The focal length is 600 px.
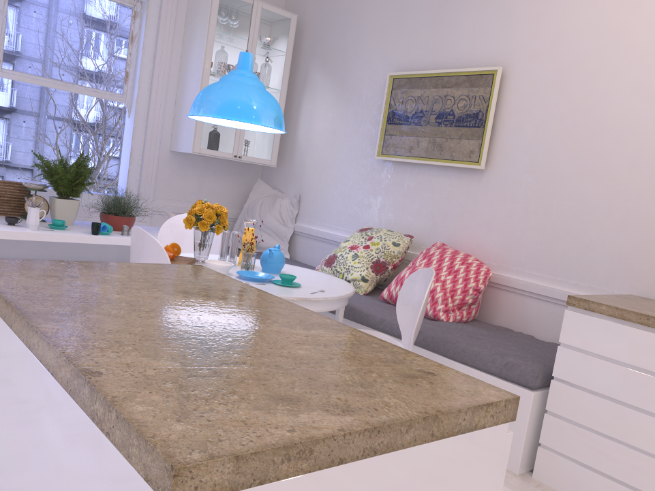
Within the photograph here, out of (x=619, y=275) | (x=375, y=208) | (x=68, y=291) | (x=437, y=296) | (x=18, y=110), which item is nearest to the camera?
(x=68, y=291)

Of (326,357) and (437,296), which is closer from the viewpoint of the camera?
(326,357)

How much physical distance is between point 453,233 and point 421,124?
80cm

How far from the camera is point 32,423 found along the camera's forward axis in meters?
1.01

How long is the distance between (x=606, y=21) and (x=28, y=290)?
3.20 meters

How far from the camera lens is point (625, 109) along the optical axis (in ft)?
10.4

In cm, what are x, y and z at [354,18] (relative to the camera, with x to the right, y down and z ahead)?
(21, -181, 482)

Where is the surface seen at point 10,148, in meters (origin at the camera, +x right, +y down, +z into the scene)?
(-3.81, -1.17, 7.33)

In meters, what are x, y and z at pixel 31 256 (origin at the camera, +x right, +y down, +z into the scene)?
(-2.21, 0.08, 4.53)

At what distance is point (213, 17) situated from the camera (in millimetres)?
4700

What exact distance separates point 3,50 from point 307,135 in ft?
7.69

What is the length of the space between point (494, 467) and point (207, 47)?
4.32 m

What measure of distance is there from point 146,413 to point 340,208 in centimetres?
412

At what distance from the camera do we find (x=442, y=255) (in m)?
3.68

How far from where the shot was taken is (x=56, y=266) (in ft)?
5.12

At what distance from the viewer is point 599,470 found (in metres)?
2.47

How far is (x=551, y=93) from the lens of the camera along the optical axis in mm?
3484

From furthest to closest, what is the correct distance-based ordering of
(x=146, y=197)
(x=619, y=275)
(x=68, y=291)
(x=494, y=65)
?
(x=146, y=197) > (x=494, y=65) > (x=619, y=275) > (x=68, y=291)

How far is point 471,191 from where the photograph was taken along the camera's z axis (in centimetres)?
388

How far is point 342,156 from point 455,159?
3.89 ft

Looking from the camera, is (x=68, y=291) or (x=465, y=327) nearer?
(x=68, y=291)

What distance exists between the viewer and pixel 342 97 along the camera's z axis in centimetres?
488

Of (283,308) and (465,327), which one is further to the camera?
(465,327)
